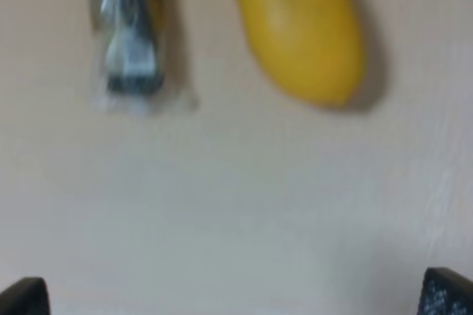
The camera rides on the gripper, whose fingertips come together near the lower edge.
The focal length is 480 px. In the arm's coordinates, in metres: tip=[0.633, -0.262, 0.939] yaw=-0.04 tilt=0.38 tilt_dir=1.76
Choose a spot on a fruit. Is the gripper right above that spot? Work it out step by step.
Fruit: pixel (304, 36)
Where the gripper would land: (242, 224)
Error right in the image ≈ 0.033 m
Error up in the image ≈ 0.103 m
Image right, in the arm's axes = (cos(yaw), sin(yaw)) = (cos(-0.04), sin(-0.04)) = (0.999, -0.040)
Image up, in the arm's axes = (-sin(yaw), cos(yaw)) = (0.040, 0.999)
Move = error right × image right + error up × image up = 0.033 × (0.999, -0.040) + 0.103 × (0.040, 0.999) = (0.037, 0.102) m
Goal = tip + move = (0.633, -0.262) + (0.037, 0.102) = (0.670, -0.160) m
Distance to move = √(0.037² + 0.102²) = 0.109 m
Lined up (within 0.02 m)? 0.109 ≥ 0.02, so no
